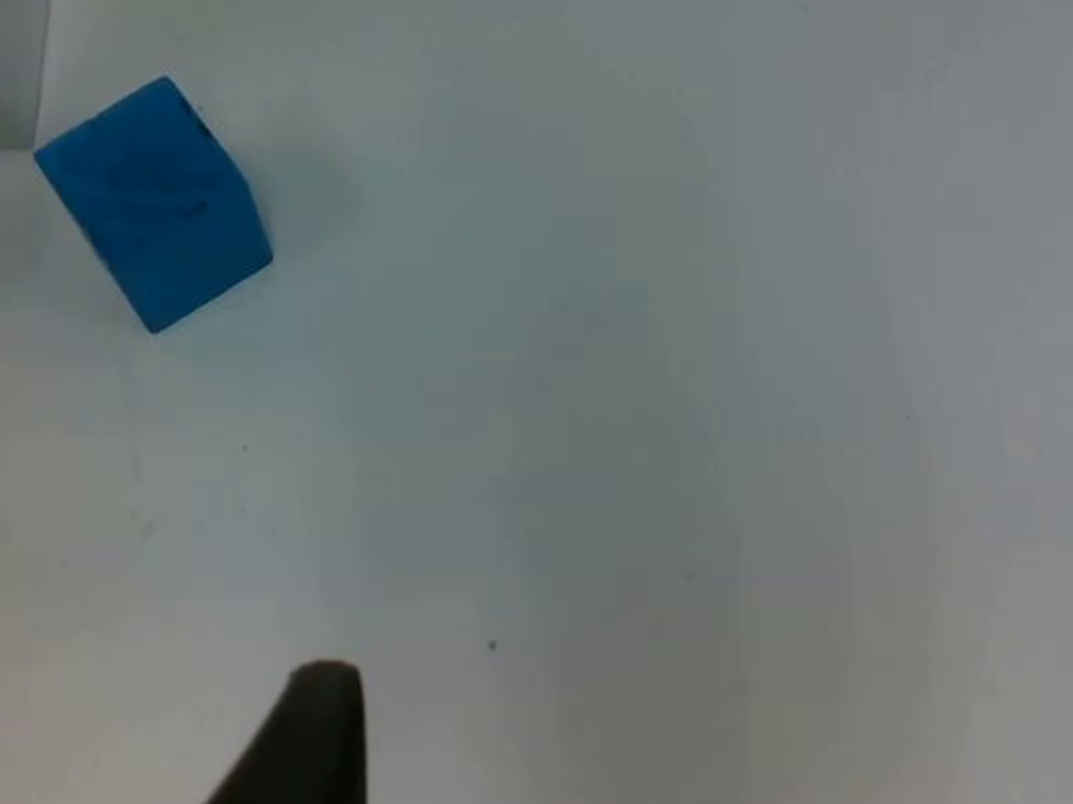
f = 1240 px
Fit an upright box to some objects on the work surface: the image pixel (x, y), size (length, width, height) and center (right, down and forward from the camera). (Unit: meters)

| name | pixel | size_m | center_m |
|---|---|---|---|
| blue cube | [168, 211] | [0.051, 0.049, 0.053] | [-0.121, -0.060, 0.395] |

